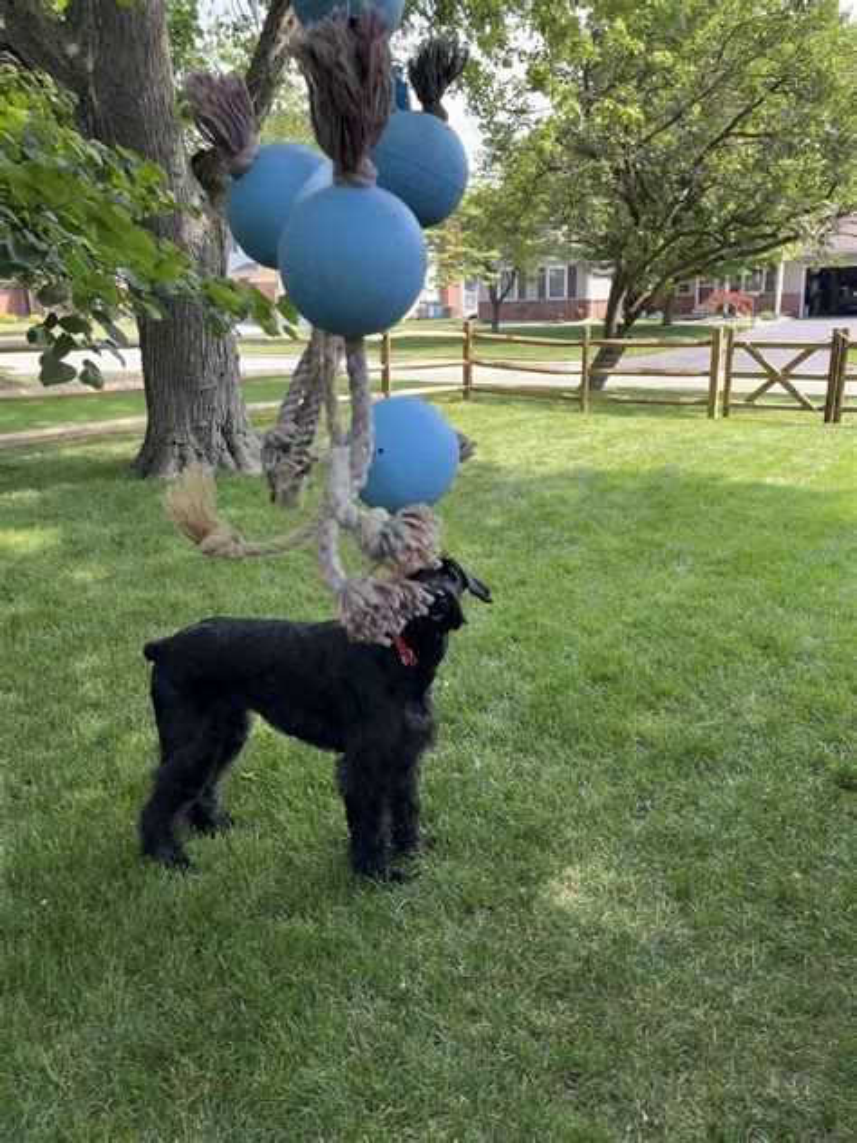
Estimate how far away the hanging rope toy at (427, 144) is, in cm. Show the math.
Edges: (423, 43), (426, 229)
Actual size ~ 31.8 cm
Size in the image = sqrt((426 - 423)**2 + (229 - 43)**2) = 186 px
Focal length ~ 880 px
Distance from the camera = focal length * actual size / size in the image = 880 * 31.8 / 186 = 150.5 cm
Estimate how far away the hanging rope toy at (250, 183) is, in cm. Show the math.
Edges: (188, 78), (312, 195)
Actual size ~ 28.3 cm
Size in the image = sqrt((312 - 188)**2 + (195 - 78)**2) = 170 px
Distance from the camera = focal length * actual size / size in the image = 880 * 28.3 / 170 = 146.5 cm
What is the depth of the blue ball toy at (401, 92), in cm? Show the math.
Edges: (400, 67), (401, 111)
Actual size ~ 7.7 cm
Size in the image = sqrt((401 - 400)**2 + (111 - 67)**2) = 44 px
Distance from the camera = focal length * actual size / size in the image = 880 * 7.7 / 44 = 154.0 cm
